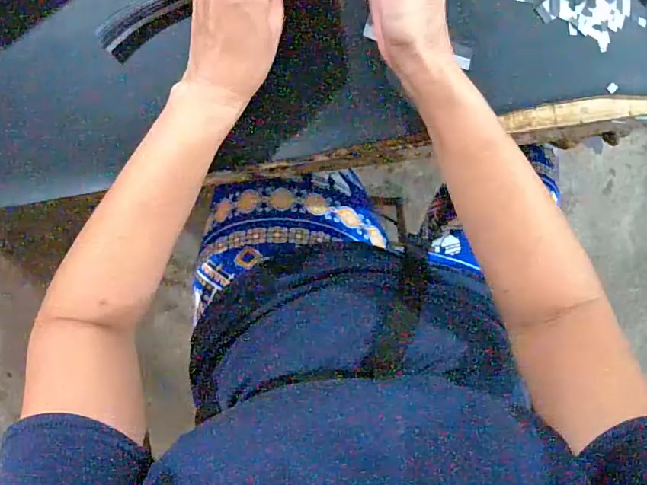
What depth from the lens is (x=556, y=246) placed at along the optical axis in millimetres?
289

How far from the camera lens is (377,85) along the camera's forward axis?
33.3cm

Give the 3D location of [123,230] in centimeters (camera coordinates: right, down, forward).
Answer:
(-13.2, -0.6, 29.1)

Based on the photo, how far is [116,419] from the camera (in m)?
0.24

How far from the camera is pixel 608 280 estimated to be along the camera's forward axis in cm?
115.8

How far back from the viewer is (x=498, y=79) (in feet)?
1.08

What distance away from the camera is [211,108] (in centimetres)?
28.5

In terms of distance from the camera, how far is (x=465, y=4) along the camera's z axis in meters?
0.32

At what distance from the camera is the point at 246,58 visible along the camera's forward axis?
0.914 ft

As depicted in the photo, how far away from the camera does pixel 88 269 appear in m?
0.29
